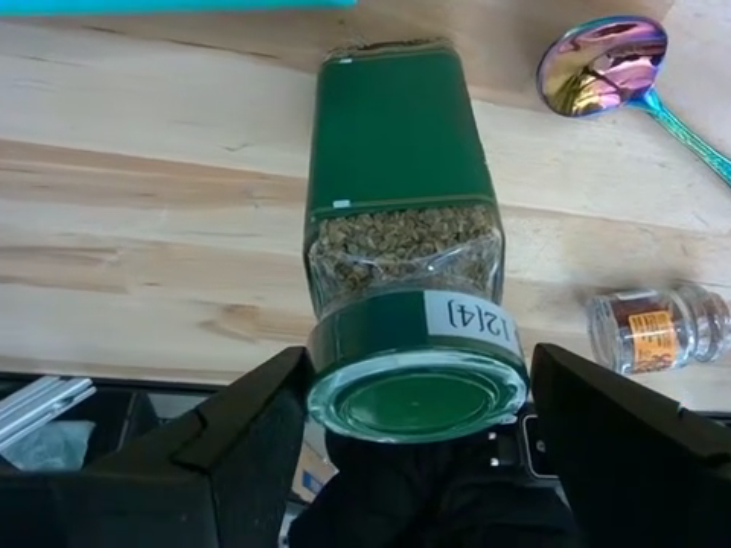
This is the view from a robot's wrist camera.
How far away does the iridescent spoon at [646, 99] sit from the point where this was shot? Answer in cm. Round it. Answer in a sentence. That's 16 cm.
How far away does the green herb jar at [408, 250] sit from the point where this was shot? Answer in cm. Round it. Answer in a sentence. That's 10 cm.
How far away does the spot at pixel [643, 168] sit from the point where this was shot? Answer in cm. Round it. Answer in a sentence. That's 19 cm.
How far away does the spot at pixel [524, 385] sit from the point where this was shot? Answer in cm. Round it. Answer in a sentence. That's 9 cm.
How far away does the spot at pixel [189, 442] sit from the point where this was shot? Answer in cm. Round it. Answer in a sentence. That's 6 cm.
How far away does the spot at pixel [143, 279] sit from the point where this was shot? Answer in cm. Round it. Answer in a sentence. That's 24 cm.
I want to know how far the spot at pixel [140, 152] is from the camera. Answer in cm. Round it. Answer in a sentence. The spot at pixel [140, 152] sits about 18 cm away.
